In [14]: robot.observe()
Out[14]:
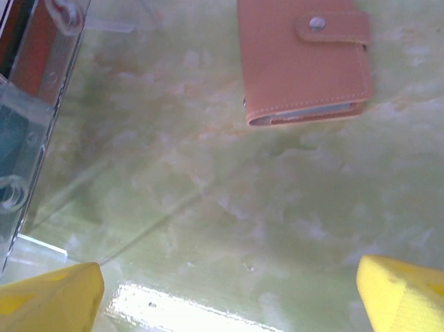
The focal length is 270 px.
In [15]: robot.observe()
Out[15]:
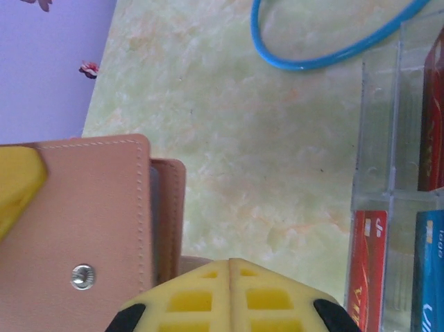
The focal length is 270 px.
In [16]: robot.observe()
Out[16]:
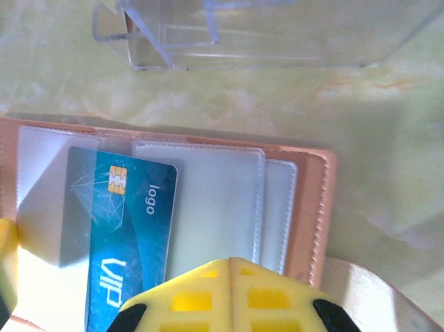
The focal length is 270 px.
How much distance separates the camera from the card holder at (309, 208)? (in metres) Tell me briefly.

Roughly 0.105 m.

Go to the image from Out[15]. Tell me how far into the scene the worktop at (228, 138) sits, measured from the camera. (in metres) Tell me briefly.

Estimated at 0.292 m.

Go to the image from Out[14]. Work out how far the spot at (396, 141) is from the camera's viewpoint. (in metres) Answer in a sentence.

That's 0.167 m.

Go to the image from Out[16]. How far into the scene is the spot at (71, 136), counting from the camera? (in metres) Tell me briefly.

Approximately 0.120 m.

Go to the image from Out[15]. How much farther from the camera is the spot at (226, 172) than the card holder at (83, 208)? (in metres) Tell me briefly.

Approximately 0.187 m.

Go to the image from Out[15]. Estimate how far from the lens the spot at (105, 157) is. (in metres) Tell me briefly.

Roughly 0.098 m.

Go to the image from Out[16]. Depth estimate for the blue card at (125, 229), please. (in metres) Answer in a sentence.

That's 0.115 m.

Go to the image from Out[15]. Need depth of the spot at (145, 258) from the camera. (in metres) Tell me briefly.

Estimated at 0.093 m.

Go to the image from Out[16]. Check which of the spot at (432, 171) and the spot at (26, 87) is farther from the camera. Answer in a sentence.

That would be the spot at (26, 87).

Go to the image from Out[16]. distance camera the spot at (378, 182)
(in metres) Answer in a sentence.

It's about 0.100 m away.

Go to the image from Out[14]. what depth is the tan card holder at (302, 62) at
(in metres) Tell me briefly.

0.171 m.

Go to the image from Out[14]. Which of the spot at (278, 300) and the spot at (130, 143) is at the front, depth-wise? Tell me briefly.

The spot at (278, 300), it seems.

